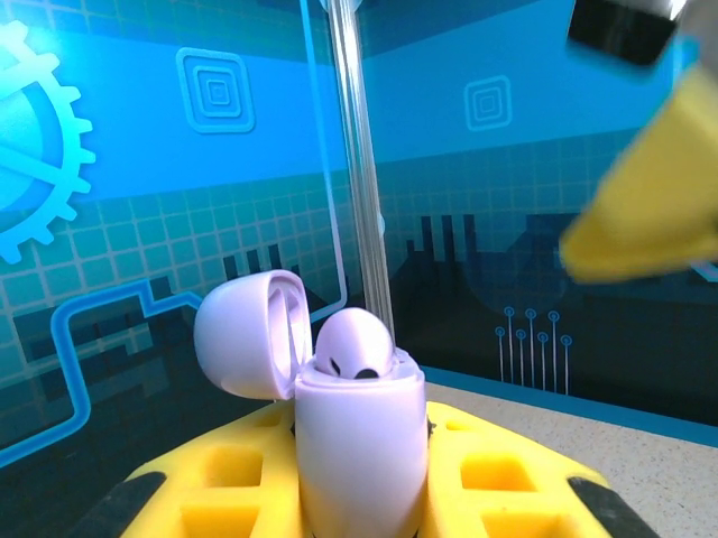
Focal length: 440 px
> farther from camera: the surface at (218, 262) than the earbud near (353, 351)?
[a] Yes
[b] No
[a]
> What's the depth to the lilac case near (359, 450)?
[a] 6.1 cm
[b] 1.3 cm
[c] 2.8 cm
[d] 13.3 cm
[a]
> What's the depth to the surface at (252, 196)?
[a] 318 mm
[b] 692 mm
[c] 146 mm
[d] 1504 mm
[b]
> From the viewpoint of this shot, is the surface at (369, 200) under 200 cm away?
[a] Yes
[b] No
[a]
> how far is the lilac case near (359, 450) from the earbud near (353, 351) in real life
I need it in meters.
0.014 m
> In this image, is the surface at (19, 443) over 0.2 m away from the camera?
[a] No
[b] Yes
[b]
